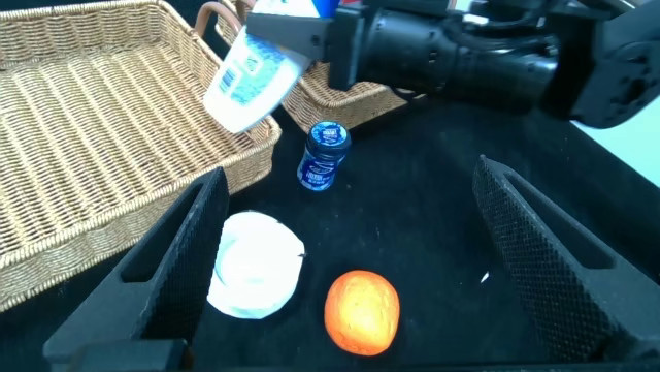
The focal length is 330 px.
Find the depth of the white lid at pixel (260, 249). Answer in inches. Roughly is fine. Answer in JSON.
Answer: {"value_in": 14}
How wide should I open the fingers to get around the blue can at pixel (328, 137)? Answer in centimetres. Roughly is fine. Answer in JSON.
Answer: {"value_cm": 4}
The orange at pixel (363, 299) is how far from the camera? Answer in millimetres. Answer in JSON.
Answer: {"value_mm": 297}
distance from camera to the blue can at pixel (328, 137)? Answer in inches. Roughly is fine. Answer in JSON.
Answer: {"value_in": 15}
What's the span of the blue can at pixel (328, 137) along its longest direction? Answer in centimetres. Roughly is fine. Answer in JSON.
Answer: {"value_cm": 9}
